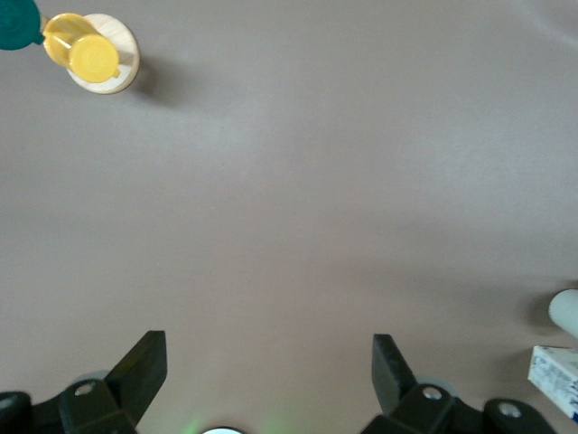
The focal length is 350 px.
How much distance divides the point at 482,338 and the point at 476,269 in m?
0.138

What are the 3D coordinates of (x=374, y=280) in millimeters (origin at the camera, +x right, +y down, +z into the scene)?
(156, 113, 660)

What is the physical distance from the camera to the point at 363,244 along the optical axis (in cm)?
65.2

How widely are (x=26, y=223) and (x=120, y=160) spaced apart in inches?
8.98

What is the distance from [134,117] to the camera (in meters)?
0.636

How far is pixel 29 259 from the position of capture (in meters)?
0.680

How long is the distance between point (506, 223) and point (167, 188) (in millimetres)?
628

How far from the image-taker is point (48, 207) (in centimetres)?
66.4

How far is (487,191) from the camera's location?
0.630 metres

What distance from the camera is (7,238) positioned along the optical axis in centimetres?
67.5

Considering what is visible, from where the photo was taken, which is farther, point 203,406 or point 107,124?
point 203,406

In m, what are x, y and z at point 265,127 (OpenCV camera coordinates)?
(-0.046, -0.167, 0.629)

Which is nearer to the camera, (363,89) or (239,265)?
(363,89)

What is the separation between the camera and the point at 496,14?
0.588 metres

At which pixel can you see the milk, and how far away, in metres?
(555,378), 0.612 metres

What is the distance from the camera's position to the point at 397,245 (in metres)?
0.649

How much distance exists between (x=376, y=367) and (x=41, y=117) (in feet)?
2.449

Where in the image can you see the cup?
(566,312)

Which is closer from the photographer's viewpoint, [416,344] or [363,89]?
[363,89]
